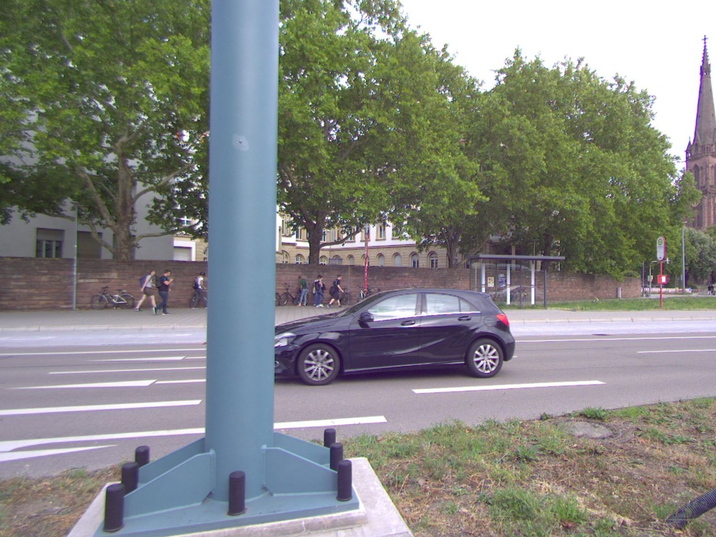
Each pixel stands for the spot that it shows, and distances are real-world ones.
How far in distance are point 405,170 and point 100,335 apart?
14.1 metres

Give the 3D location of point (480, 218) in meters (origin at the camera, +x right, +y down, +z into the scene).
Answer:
(9.37, -3.63, 34.78)

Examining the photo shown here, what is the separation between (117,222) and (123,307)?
4.37 m

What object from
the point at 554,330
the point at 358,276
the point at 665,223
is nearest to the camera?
the point at 554,330

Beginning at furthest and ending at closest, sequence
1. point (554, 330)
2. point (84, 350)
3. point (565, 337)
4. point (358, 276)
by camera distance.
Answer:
point (358, 276), point (554, 330), point (565, 337), point (84, 350)

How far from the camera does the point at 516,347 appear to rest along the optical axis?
25.1 feet

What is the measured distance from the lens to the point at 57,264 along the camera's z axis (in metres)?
21.7

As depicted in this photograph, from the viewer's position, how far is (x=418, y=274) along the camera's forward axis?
29.8 meters

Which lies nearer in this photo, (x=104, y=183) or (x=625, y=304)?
(x=625, y=304)

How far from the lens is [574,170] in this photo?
29800 mm

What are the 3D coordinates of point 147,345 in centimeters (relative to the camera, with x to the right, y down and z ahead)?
(-522, 185, 1231)

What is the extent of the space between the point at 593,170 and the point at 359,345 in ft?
107

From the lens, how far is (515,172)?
25.8m

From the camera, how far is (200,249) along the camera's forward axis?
2.30 meters

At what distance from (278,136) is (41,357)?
34.3 feet

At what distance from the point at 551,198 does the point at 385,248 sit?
34.7 metres

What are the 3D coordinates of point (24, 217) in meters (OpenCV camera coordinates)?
(-19.03, -2.83, 28.86)

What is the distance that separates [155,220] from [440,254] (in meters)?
35.3

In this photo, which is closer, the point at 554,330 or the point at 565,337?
the point at 565,337

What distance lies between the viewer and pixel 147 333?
14921mm

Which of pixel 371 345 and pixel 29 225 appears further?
pixel 29 225

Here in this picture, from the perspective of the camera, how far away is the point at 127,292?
22399 millimetres

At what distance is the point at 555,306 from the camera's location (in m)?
22.0
